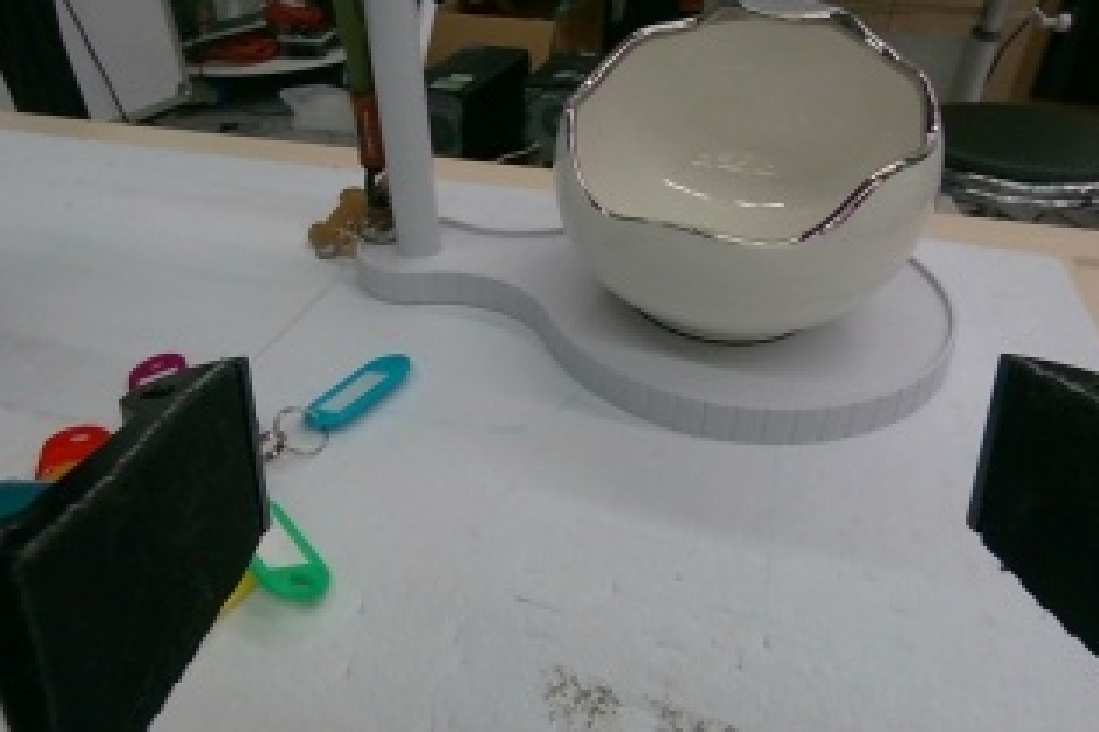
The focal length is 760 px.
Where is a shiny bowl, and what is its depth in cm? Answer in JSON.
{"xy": [750, 145], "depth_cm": 31.0}
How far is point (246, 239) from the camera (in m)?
0.388
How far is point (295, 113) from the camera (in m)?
2.539
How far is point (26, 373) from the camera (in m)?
0.296
